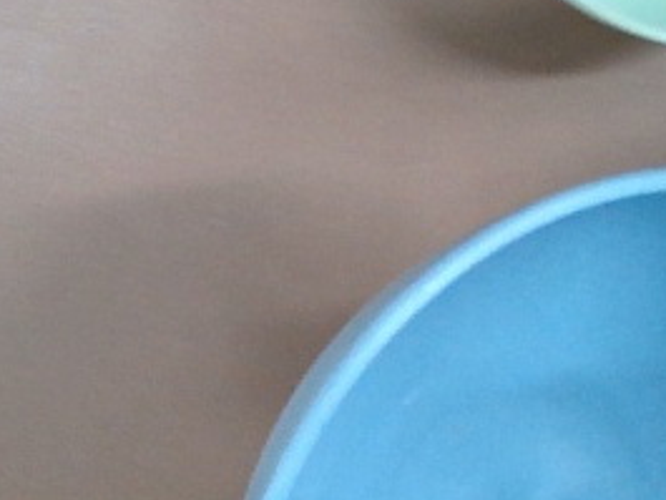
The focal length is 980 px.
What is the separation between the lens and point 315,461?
17.2cm

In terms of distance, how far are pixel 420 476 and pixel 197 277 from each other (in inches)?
4.41

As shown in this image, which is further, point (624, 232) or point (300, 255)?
point (300, 255)

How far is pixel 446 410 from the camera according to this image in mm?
192

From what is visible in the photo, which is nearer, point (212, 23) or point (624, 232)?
point (624, 232)

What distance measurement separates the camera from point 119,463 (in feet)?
0.964

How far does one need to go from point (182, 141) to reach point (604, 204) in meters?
0.142

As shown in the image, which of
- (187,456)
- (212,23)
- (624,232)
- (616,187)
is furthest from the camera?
(187,456)

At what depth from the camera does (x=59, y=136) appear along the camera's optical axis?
273mm

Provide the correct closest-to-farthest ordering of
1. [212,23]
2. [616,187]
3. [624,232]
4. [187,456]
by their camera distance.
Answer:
[616,187], [624,232], [212,23], [187,456]

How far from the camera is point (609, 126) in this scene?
0.277 meters

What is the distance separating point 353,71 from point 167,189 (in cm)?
6.2

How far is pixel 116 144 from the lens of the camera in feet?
0.900

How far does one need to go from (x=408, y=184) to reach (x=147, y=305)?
84 mm

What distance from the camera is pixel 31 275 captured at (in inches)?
11.08

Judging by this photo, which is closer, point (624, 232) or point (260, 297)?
point (624, 232)

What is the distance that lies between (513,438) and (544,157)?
106mm

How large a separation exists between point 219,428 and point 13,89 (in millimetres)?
115

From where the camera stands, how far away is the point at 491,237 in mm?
144

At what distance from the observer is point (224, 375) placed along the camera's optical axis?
0.289 metres

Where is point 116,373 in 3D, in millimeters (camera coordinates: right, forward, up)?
(-64, 288, -36)

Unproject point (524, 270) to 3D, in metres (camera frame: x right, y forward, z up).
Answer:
(0.034, 0.174, -0.004)

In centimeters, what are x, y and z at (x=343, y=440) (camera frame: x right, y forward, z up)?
(0.2, 17.8, -3.5)
